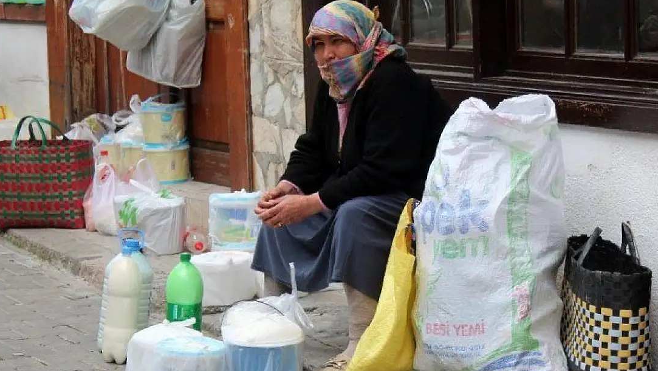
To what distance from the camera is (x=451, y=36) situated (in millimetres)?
5335

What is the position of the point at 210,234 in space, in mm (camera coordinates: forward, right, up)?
(6122, -635, -262)

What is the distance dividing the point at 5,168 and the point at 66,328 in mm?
2143

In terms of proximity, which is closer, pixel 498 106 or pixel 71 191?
pixel 498 106

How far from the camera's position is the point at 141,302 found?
16.0ft

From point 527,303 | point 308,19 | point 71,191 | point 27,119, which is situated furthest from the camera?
point 27,119

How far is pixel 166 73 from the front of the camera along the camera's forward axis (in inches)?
298

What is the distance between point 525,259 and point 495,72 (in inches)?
52.1

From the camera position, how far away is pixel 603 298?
362 cm

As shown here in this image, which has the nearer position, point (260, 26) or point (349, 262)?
point (349, 262)

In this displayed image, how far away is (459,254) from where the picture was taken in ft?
12.6

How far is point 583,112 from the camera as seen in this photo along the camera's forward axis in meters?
4.30

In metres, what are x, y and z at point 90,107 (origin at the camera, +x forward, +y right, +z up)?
(9.10, -1.90, 0.62)

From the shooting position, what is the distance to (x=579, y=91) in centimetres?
446

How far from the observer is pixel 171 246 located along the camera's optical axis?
21.5ft

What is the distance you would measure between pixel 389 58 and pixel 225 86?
10.5ft

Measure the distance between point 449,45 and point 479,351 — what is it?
1.92m

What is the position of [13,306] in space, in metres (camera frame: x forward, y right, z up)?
(5.88, -1.62, -0.62)

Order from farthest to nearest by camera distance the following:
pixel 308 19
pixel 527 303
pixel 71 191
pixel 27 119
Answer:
pixel 27 119 > pixel 71 191 > pixel 308 19 > pixel 527 303

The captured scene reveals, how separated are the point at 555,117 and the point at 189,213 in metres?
3.80

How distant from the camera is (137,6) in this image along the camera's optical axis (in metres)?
7.39

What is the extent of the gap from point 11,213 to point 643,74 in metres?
4.57

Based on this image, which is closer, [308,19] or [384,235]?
[384,235]
